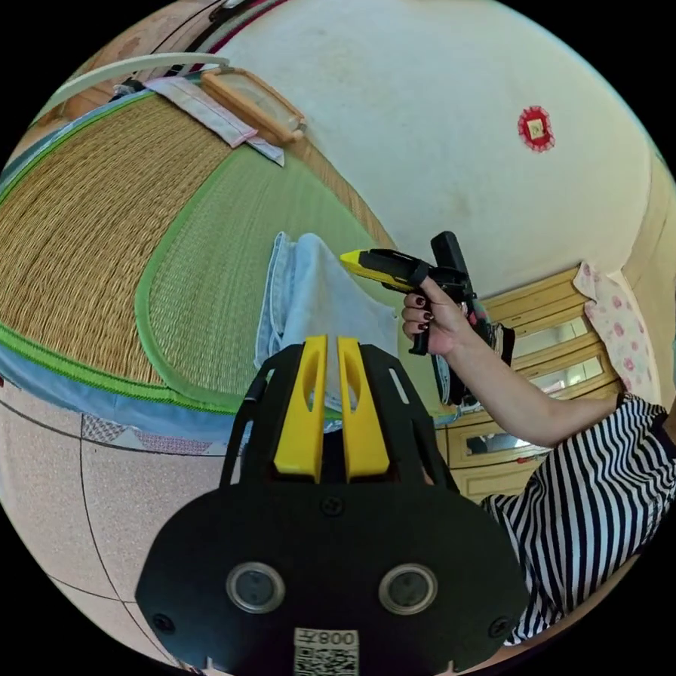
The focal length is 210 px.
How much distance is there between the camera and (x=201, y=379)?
0.19 m

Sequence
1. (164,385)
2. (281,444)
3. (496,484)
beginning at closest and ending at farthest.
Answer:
(281,444) → (164,385) → (496,484)

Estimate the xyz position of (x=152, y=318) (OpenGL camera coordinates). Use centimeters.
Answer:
(-18.7, 2.1, -16.4)

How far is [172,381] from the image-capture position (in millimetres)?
164

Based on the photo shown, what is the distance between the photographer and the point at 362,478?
60mm

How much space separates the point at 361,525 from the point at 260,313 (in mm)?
282

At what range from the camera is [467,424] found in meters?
1.61

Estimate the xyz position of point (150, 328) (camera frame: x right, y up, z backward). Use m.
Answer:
(-0.185, 0.011, -0.160)

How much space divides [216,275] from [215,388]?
0.14m

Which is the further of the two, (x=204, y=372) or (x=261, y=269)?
(x=261, y=269)

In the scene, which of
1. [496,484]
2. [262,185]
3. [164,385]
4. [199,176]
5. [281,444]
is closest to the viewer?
[281,444]

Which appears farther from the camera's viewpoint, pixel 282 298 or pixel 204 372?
pixel 282 298

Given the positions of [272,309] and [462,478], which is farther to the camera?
[462,478]

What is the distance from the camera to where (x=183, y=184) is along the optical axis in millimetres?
220

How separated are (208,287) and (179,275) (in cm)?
4.0

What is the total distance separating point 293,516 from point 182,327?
0.22 metres

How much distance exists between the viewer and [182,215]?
8.36 inches

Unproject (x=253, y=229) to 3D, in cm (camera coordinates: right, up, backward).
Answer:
(-14.1, 18.4, -31.7)

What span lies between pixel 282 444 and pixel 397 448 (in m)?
0.04

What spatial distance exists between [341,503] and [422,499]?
23 mm

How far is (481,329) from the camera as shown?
110.0 centimetres

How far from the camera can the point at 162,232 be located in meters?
0.19

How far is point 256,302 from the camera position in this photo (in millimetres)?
286
